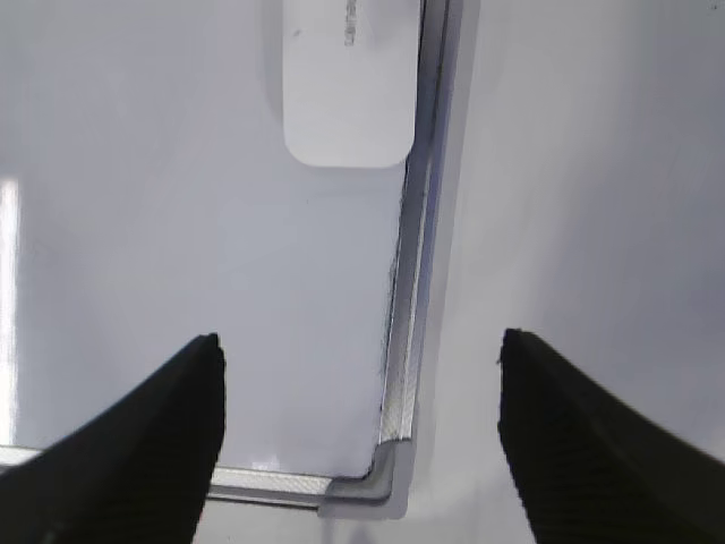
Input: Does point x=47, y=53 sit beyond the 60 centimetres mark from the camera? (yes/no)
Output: No
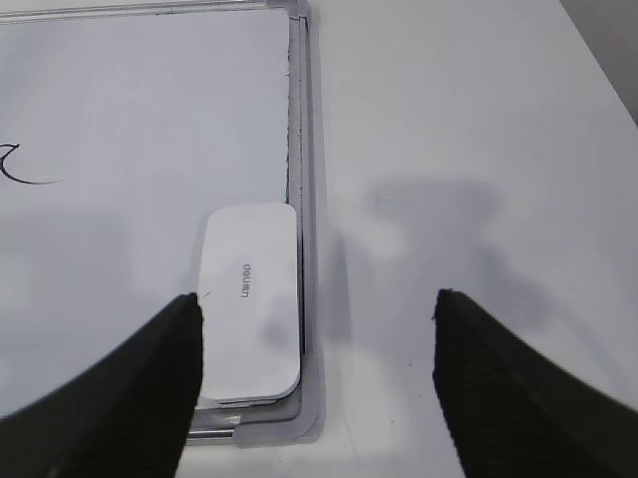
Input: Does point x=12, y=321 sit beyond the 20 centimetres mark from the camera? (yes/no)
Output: Yes
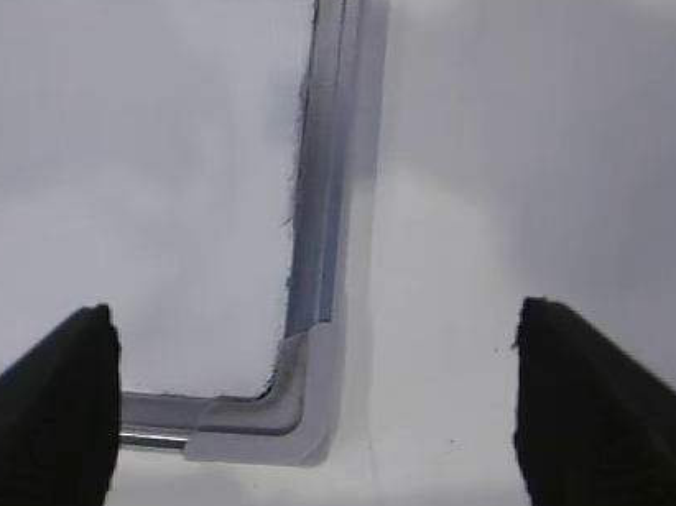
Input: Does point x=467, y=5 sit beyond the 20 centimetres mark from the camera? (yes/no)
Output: Yes
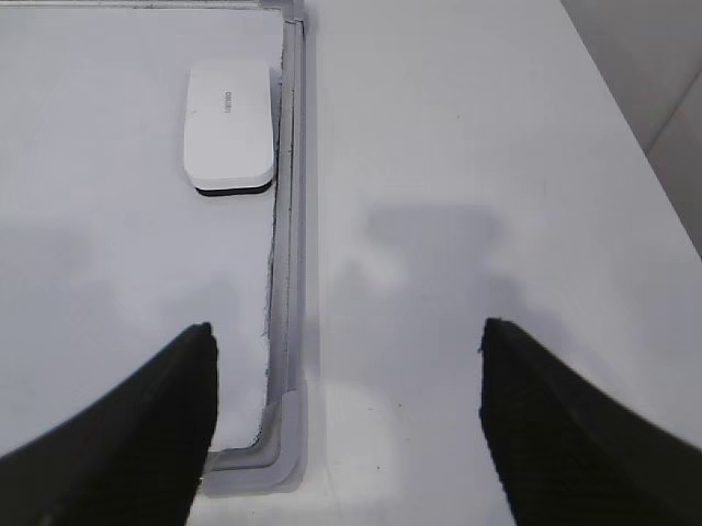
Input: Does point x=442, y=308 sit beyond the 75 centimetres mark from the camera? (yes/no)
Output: No
